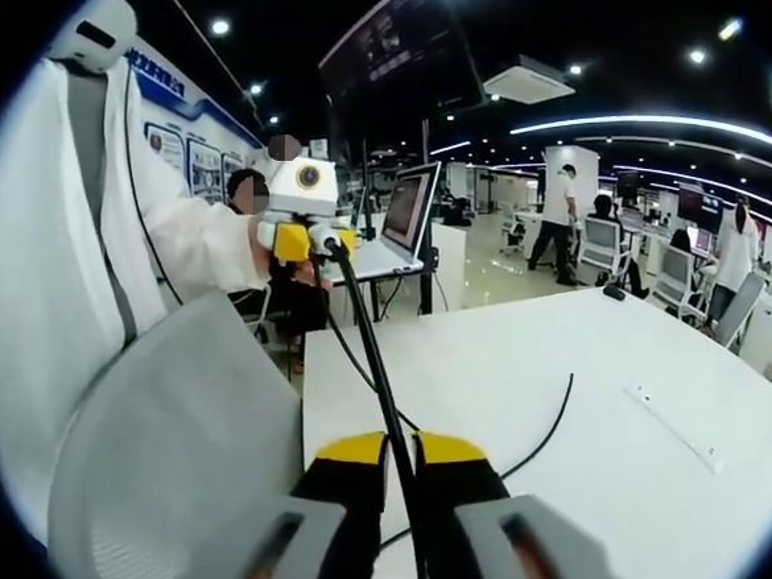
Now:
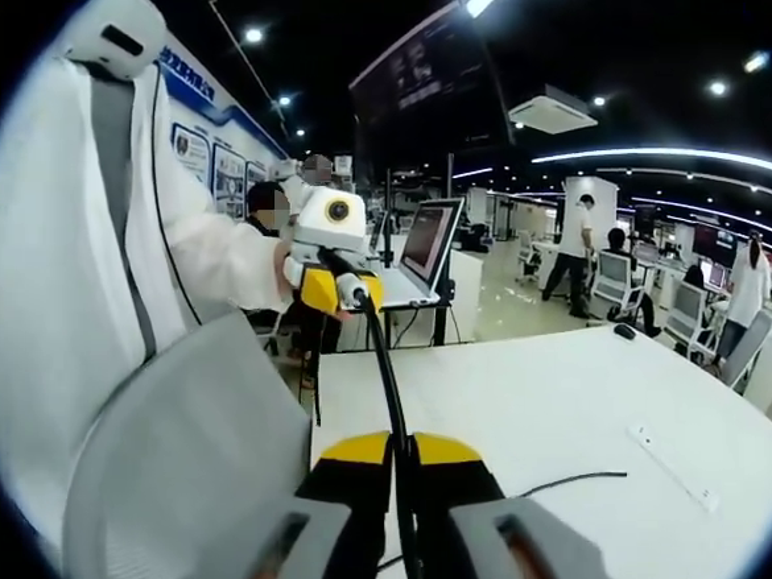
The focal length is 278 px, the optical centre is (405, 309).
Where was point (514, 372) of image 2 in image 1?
[504, 335]
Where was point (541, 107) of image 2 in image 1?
[516, 77]
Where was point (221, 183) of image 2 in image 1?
[197, 177]
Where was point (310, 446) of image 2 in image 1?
[302, 427]
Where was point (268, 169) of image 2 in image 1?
[244, 159]
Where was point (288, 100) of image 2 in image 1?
[259, 89]
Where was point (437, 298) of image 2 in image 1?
[420, 265]
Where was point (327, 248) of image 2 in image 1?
[300, 214]
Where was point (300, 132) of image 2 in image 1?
[273, 119]
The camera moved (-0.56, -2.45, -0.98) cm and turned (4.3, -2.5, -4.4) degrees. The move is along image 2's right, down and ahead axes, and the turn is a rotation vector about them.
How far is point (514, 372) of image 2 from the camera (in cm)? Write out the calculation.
Match in image 1: (504, 335)
Lens distortion: too large to triangulate
Depth by eye ≈ 61.6 cm
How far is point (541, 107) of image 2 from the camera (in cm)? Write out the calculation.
Match in image 1: (516, 77)
Lens distortion: too large to triangulate
Depth by eye ≈ 216.5 cm
